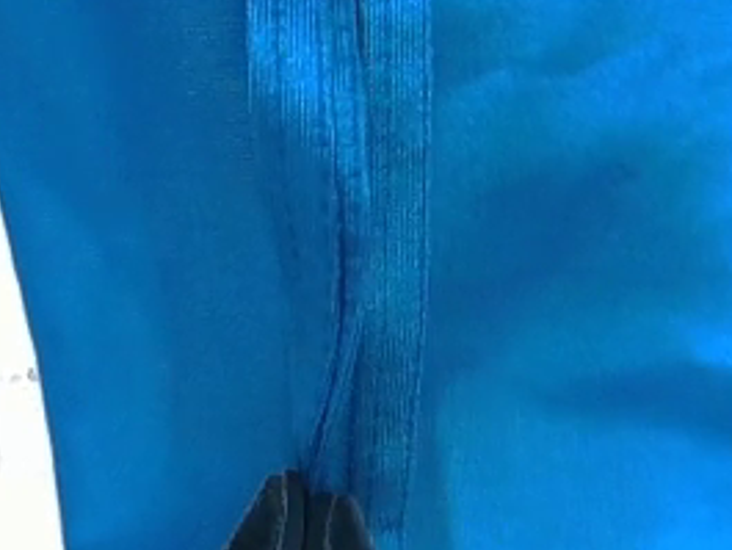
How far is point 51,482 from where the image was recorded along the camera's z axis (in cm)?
19.1

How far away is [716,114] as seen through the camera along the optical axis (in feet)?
0.538

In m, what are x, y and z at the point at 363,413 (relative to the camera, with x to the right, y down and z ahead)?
(0.000, 0.020, 0.153)

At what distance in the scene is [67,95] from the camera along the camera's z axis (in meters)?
0.163

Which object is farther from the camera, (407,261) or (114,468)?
(114,468)

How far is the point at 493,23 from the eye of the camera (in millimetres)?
159

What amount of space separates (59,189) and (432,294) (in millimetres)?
60

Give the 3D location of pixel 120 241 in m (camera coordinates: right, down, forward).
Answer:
(-0.038, -0.005, 0.169)

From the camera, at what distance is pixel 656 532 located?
7.46 inches

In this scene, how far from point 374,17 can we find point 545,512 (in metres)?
0.091

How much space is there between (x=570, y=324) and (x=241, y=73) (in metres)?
0.066

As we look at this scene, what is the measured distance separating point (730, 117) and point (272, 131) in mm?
68

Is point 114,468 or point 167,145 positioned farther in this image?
point 114,468

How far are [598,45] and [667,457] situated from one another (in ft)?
0.234

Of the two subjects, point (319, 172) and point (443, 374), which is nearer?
point (319, 172)

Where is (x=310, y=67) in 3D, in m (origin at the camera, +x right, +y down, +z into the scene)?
(-0.007, -0.028, 0.150)

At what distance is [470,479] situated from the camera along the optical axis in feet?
0.612

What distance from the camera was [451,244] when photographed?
6.64 inches

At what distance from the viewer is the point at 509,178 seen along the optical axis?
0.166 m

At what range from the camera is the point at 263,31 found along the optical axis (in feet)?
0.495
